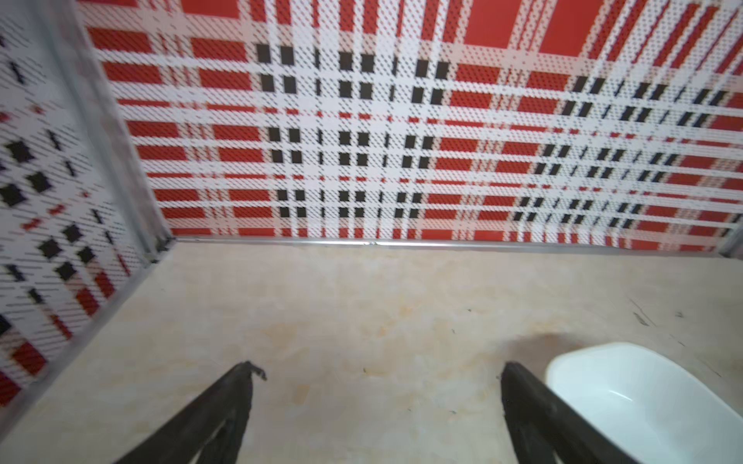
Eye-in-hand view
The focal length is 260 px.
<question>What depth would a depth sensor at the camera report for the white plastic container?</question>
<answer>Approximately 282 millimetres.</answer>
